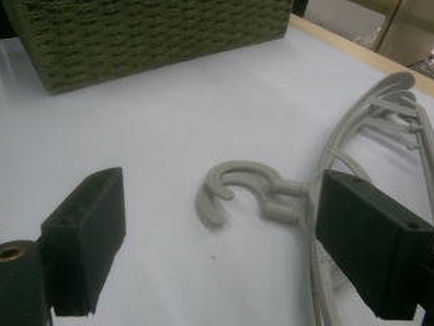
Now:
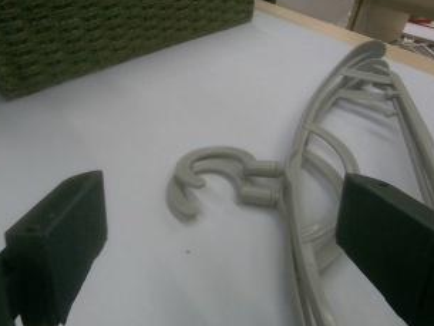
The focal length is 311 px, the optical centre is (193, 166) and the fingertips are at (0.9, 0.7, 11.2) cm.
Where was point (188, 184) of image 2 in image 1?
[217, 194]
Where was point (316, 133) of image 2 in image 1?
[340, 158]
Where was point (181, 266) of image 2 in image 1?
[206, 271]
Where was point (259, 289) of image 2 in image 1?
[277, 300]
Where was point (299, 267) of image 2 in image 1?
[315, 284]
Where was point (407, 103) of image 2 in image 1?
[430, 137]
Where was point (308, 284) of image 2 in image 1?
[323, 299]
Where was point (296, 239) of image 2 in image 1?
[314, 258]
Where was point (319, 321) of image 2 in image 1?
out of view
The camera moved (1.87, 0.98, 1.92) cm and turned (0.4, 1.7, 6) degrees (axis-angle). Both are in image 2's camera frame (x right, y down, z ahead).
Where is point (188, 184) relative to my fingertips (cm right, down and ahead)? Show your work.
Match in image 1: (217, 194)
Lens distortion: small
Without the rotation = (217, 194) rotated by (-0.4, -1.7, -6) degrees = (211, 194)
Shift in x = 211 − 188 = 23 px
Pixels from centre = 211 − 193 = 18 px
Depth = (focal length × move right − pixels from centre × move ahead) / shift = (311 × 1.87 − 18 × 1.92) / 23 = (581.57 − 34.56) / 23 = 547.01 / 23 = 23.8 cm
Right of the camera = (x − centre x) × depth / focal length = (188 − 193) × 23.8 / 311 = -0.4 cm
Down from the camera = (y − centre y) × depth / focal length = (184 − 166) × 23.8 / 311 = 1.4 cm
From the fingertips = (right, down, depth) − fingertips = (-0.4, 1.4, 23.8) − (0.9, 0.7, 11.2) = (-1.3, 0.7, 12.6) cm
Between the fingers? no
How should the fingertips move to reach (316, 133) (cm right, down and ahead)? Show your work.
Match in image 1: (340, 158)
Lens distortion: small
Without the rotation = (340, 158) rotated by (-0.4, -1.7, -6) degrees = (327, 146)
Shift in y = 146 − 133 = 13 px
Pixels from centre = 146 − 166 = -20 px
Depth = (focal length × move down − pixels from centre × move ahead) / shift = (311 × 0.98 − (-20) × 1.92) / 13 = (304.78 − (-38.4)) / 13 = 343.18 / 13 = 26.4 cm
Right of the camera ≈ 10.6 cm
Down from the camera ≈ -2.8 cm
From the fingertips = (right, down, depth) − fingertips = (10.6, -2.8, 26.4) − (0.9, 0.7, 11.2) = (9.7, -3.5, 15.2) cm
Between the fingers? no
